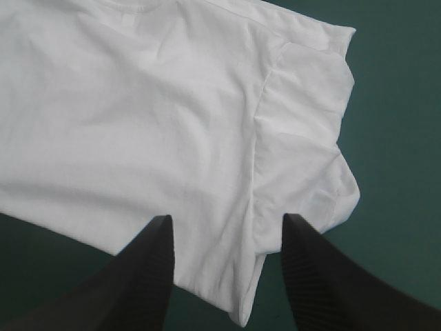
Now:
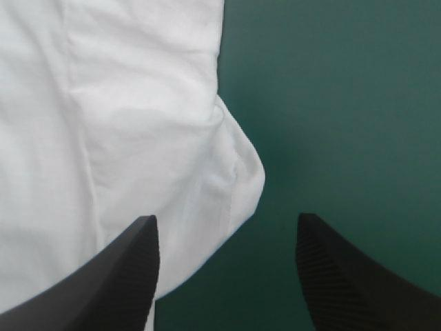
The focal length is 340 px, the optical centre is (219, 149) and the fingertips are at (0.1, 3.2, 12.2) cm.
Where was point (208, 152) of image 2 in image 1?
[323, 174]
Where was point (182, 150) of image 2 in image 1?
[314, 162]
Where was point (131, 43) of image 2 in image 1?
[297, 99]
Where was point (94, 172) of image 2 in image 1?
[256, 163]
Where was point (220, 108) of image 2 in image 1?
[338, 147]
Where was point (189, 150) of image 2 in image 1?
[317, 163]
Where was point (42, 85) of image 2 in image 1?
[238, 111]
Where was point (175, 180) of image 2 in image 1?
[305, 179]
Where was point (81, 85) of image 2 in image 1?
[262, 115]
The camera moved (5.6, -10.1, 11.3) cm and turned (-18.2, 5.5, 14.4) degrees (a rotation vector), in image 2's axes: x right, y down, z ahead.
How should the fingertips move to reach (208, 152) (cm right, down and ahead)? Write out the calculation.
In image 1: (323, 174)
Lens distortion: small
Corrected for the turn = (323, 174) rotated by (18.2, -5.5, -14.4) degrees = (281, 43)
Parallax in y = 43 - 152 = -109 px
Pixels from centre = 43 - 149 = -106 px
Depth = (focal length * move down - pixels from centre * move ahead) / parallax = (340 * (-10.1) - (-106) * 11.3) / (-109) = (-3434 - (-1197.8)) / (-109) = -2236.2 / (-109) = 20.5 cm
Right of the camera = (x - centre x) * depth / focal length = (208 - 219) * 20.5 / 340 = -0.7 cm
Down from the camera = (y - centre y) * depth / focal length = (152 - 149) * 20.5 / 340 = 0.2 cm
Offset = (right, down, depth) - fingertips = (-0.7, 0.2, 20.5) - (0.1, 3.2, 12.2) = (-0.8, -3.0, 8.3) cm
Is that point where the fingertips would close? no
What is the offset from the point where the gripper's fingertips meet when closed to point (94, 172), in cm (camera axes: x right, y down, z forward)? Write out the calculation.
In image 1: (256, 163)
Lens distortion: small
Corrected for the turn = (256, 163) rotated by (18.2, -5.5, -14.4) degrees = (213, 48)
Parallax in y = 48 - 172 = -124 px
Pixels from centre = 48 - 149 = -101 px
Depth = (focal length * move down - pixels from centre * move ahead) / parallax = (340 * (-10.1) - (-101) * 11.3) / (-124) = (-3434 - (-1141.3)) / (-124) = -2292.7 / (-124) = 18.5 cm
Right of the camera = (x - centre x) * depth / focal length = (94 - 219) * 18.5 / 340 = -6.8 cm
Down from the camera = (y - centre y) * depth / focal length = (172 - 149) * 18.5 / 340 = 1.3 cm
Offset = (right, down, depth) - fingertips = (-6.8, 1.3, 18.5) - (0.1, 3.2, 12.2) = (-6.9, -1.9, 6.3) cm
Is that point where the fingertips would close? no
